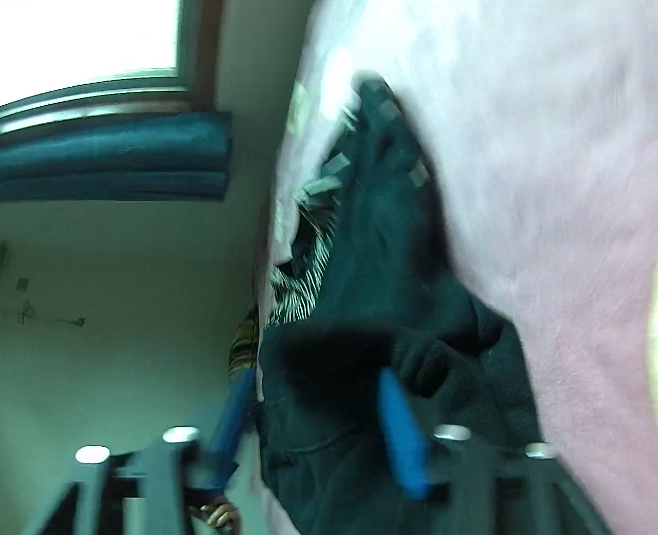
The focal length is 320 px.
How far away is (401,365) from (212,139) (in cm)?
75.8

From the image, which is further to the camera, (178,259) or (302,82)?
(178,259)

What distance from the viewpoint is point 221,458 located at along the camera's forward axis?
0.218 ft

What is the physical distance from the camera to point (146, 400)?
3.308ft

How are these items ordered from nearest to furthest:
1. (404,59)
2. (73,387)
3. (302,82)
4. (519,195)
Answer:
(519,195), (404,59), (302,82), (73,387)

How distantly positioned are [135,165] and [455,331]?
831mm

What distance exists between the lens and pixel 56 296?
3.352 ft

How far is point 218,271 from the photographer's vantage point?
1303 millimetres

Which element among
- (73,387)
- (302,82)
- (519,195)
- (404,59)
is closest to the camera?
(519,195)

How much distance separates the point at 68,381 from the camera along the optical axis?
923mm

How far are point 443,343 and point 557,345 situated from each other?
43mm

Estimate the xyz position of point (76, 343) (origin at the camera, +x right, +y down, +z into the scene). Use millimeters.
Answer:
(-1084, 303, 996)

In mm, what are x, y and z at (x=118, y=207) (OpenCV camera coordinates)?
(-731, -227, 907)

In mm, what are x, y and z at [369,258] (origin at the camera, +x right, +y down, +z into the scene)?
(25, -6, 190)

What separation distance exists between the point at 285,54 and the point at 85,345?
130.5 cm

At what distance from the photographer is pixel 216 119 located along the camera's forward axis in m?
0.710

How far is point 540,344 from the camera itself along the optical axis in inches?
3.37

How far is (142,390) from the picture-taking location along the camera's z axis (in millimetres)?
1020

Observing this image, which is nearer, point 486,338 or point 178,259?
point 486,338

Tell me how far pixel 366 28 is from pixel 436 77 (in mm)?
174

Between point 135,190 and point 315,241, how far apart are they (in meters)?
0.622

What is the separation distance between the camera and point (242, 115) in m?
0.739
